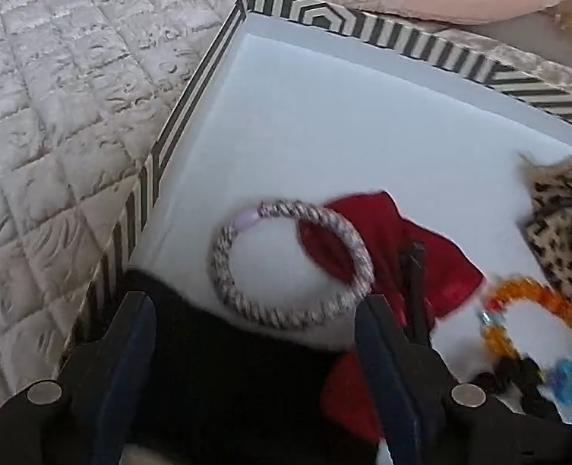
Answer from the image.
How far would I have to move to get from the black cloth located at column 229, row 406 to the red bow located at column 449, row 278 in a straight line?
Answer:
4.2 inches
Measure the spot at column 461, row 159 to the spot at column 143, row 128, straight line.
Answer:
6.5 inches
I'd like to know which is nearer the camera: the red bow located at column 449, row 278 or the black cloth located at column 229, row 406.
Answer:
the black cloth
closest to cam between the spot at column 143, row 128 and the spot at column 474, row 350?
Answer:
the spot at column 474, row 350
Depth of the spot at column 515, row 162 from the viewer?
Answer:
9.6 inches
